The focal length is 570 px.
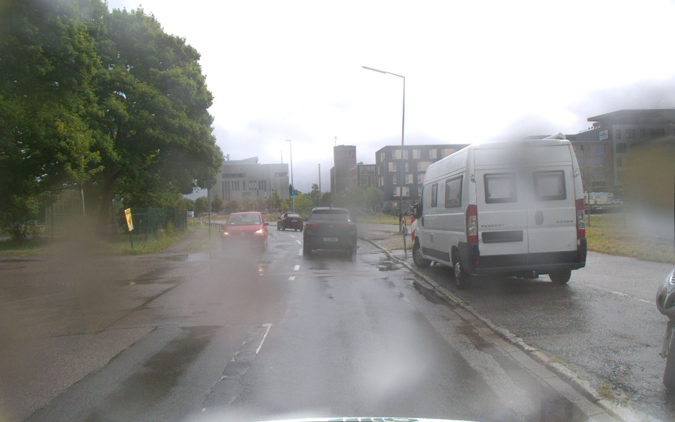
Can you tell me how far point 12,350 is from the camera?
6652 millimetres

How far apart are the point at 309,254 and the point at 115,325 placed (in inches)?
400

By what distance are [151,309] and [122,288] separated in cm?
309

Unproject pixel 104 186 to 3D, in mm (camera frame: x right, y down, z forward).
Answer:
(-18882, -1622, 45036)

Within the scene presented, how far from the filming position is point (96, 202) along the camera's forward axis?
46.0 meters

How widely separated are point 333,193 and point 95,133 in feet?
52.7

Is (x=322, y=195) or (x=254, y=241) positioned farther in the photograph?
(x=254, y=241)

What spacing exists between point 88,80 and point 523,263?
1055 inches

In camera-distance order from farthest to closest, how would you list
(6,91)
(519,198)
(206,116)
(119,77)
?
(206,116), (119,77), (6,91), (519,198)

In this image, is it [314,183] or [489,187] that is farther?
[314,183]

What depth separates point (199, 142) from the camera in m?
33.5

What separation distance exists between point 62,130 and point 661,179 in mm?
25050

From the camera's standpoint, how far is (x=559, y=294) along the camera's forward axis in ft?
29.8

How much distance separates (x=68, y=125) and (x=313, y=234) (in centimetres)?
1464

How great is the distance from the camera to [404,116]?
104 feet

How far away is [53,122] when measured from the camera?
25.3m

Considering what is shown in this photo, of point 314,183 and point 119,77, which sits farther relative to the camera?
point 119,77

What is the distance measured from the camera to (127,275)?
14504mm

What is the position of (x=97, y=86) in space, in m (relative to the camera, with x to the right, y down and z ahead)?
(-13.37, -6.30, 30.91)

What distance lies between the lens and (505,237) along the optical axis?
959cm

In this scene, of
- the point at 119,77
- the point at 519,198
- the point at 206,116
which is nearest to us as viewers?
the point at 519,198

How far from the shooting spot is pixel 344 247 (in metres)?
17.8

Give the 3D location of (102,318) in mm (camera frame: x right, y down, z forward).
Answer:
(-3638, 1604, 8593)
